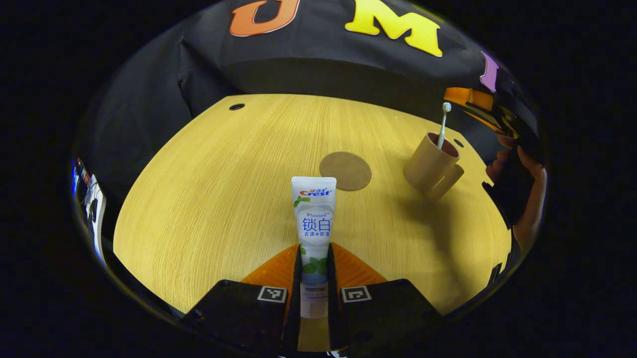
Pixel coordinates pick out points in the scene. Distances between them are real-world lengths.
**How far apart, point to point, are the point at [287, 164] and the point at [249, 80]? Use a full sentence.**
The point at [287, 164] and the point at [249, 80] sit about 44.5 centimetres from each other.

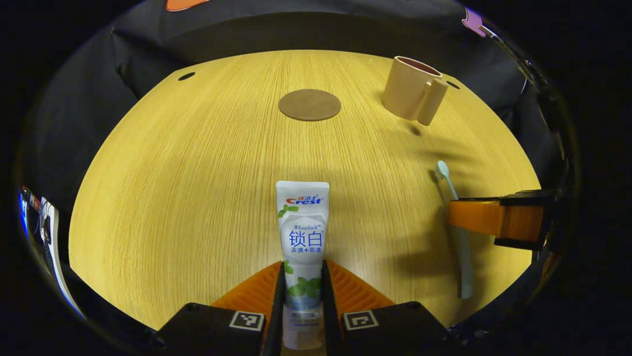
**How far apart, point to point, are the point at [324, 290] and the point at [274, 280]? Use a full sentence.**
The point at [324, 290] and the point at [274, 280] sit about 3.5 centimetres from each other.

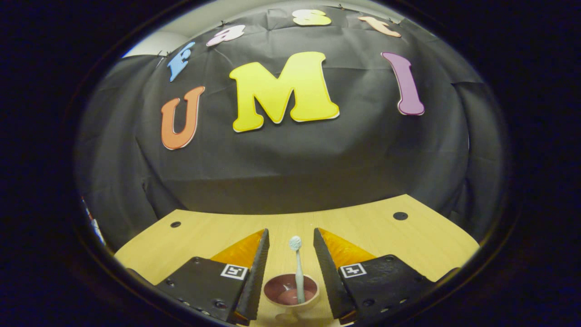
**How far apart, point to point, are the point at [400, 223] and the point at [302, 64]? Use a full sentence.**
The point at [400, 223] and the point at [302, 64] sit about 67.5 centimetres from each other.

